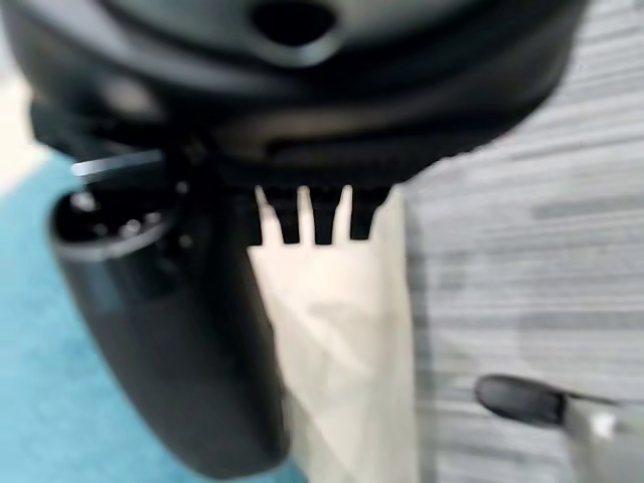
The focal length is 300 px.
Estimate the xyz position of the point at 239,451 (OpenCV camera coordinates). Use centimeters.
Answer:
(-2.5, 6.1, 9.3)

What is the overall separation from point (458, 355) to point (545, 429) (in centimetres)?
16.8

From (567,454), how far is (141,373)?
66.7cm

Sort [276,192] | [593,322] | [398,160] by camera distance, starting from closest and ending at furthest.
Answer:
[398,160] < [276,192] < [593,322]

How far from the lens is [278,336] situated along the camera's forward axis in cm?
27.2

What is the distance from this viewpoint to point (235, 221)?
78 mm

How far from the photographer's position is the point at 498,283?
1.937ft

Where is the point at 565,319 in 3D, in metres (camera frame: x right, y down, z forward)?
(0.425, 0.118, 0.528)

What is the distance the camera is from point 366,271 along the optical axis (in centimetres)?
30.5

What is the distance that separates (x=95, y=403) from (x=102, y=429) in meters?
0.015

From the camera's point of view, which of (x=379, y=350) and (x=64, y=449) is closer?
(x=64, y=449)

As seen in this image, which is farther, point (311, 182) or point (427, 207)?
point (427, 207)

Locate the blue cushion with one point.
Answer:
(39, 352)

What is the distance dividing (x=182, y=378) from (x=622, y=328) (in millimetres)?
675

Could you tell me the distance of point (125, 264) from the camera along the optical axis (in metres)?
0.059

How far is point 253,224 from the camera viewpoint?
4.93 inches

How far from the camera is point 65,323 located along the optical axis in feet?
0.616

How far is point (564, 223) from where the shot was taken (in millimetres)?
569
